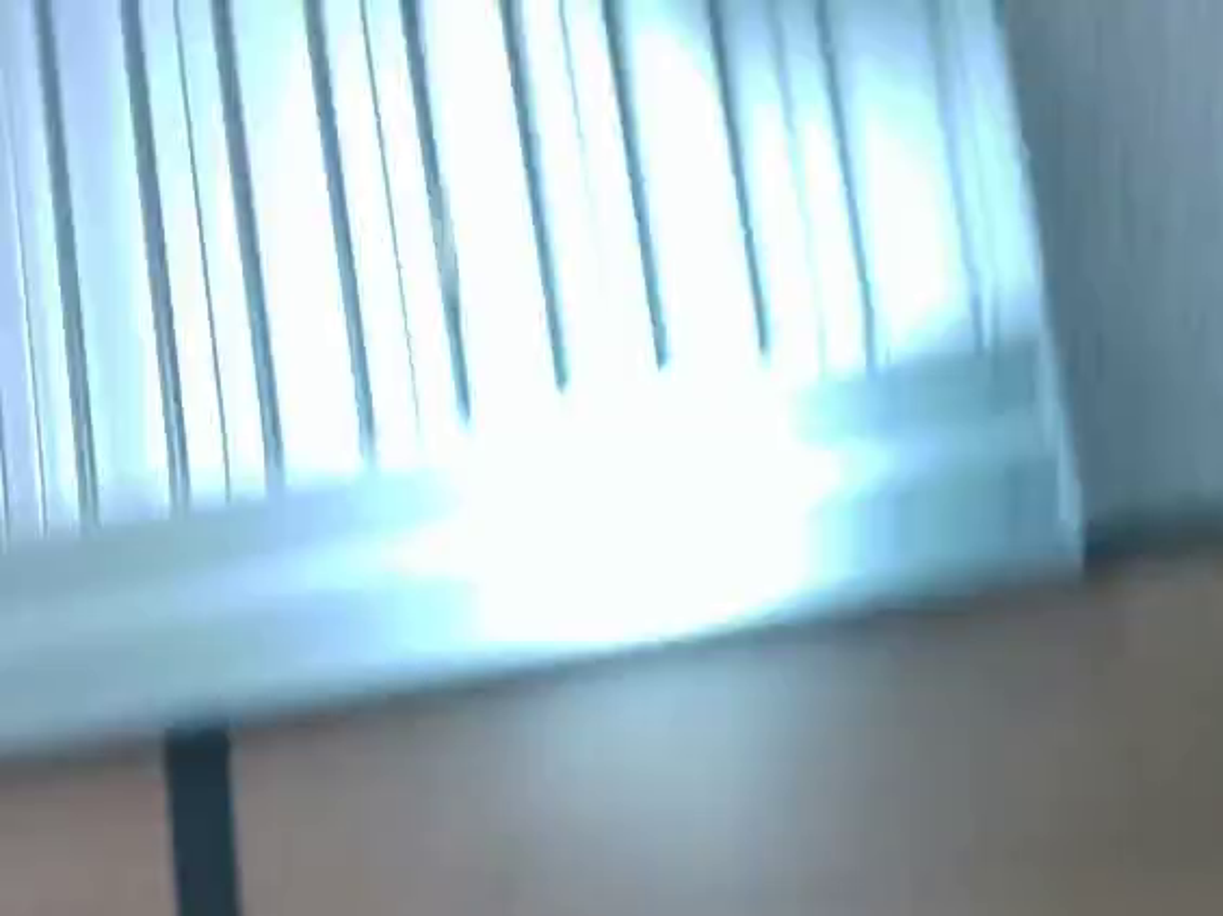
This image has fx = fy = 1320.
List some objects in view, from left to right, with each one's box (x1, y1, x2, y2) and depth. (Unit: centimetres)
white window blind: [0, 0, 1076, 747], 39.5 cm
black strip: [305, 0, 377, 459], 40.6 cm
black strip: [400, 0, 472, 418], 39.2 cm
black strip: [500, 0, 569, 388], 39.3 cm
black strip: [602, 0, 669, 368], 39.0 cm
black strip: [814, 0, 877, 366], 38.1 cm

